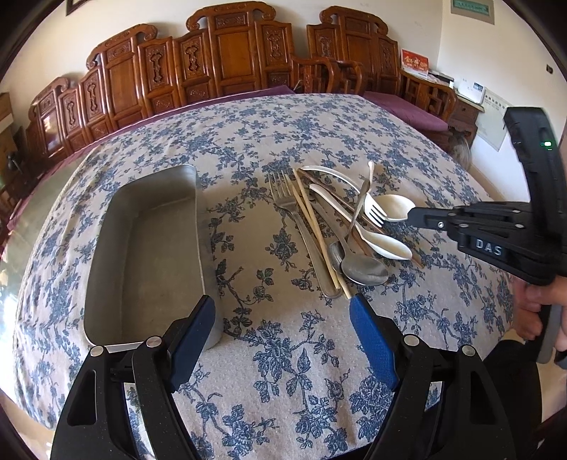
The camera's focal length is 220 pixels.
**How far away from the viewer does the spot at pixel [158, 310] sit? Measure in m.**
~0.181 m.

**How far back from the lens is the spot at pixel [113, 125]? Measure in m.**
~0.911 m.

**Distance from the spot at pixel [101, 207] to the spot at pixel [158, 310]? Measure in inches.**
~10.2 in.

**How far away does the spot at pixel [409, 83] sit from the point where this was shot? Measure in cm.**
~101.8 cm.

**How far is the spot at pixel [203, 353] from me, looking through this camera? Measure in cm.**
~15.9 cm.

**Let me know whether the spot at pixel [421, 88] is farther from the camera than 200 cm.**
Nope.

